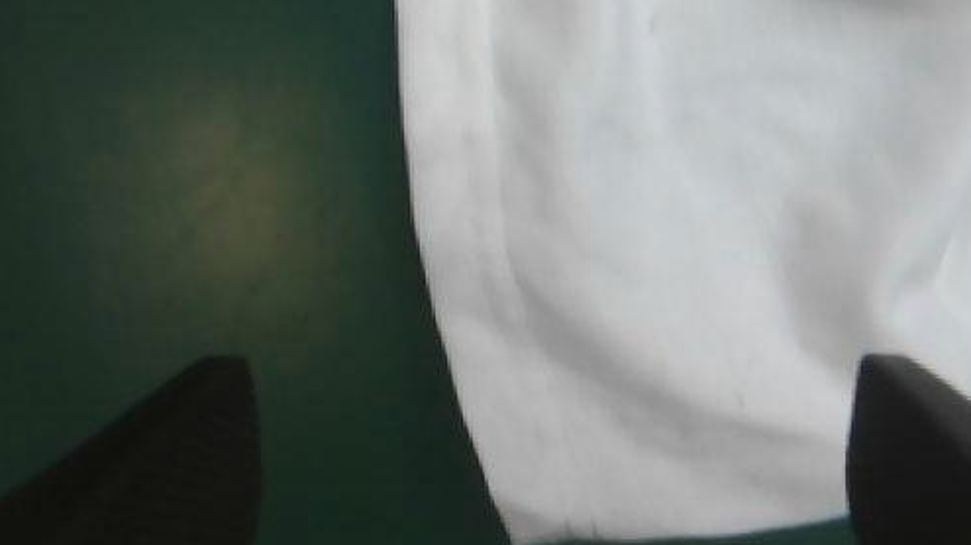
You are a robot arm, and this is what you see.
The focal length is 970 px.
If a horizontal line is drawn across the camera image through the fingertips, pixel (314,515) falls below it.
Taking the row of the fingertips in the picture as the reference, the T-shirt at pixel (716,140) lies above it.
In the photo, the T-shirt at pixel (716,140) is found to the right of the gripper.
